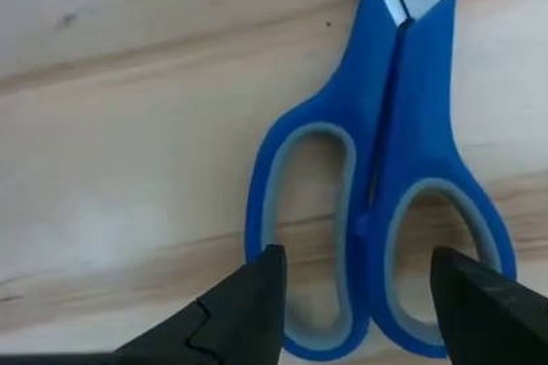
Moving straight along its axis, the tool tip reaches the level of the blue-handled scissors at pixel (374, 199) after 0.008 meters.
